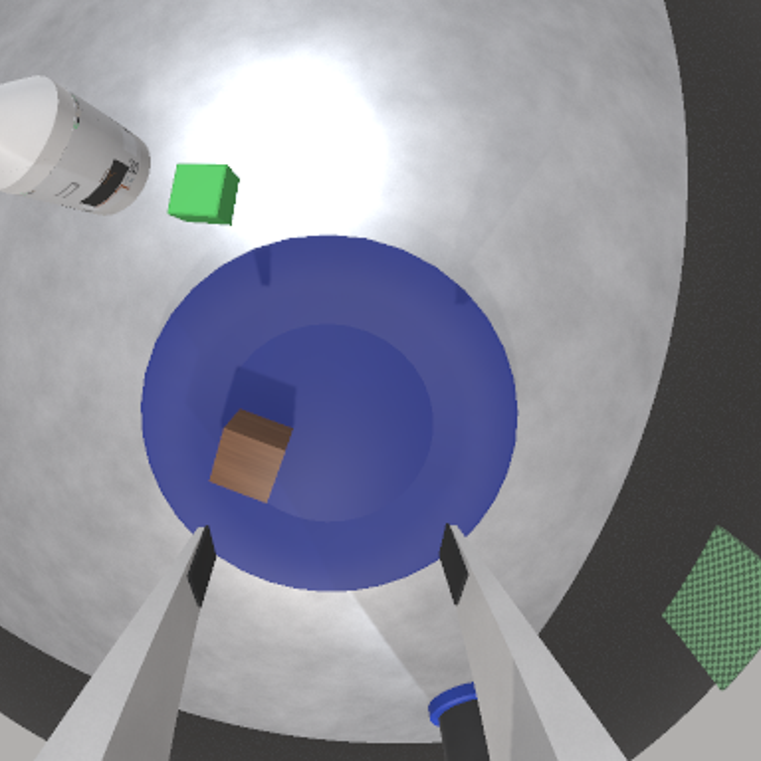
(1) Is the block near (203, 193) left or right of the gripper, and by how much in cm?
Solution: Left by 6.9 cm
(2) The plate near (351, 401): how far in front of the fingers, along the direction the hand points in cm?
Solution: 12.3 cm
(3) left or right of the gripper, the bottle?
Solution: Left
(4) How far left or right of the fingertips is the plate in cm?
Solution: Right by 1.6 cm
(5) What forward distance along the gripper's pointing direction separates the fingertips from the block near (203, 193) in cm?
Solution: 11.5 cm
(6) In the picture from the camera on the wrist, what's the up/down difference between the block near (203, 193) and the gripper's direction line in cm?
Solution: Up by 13.1 cm
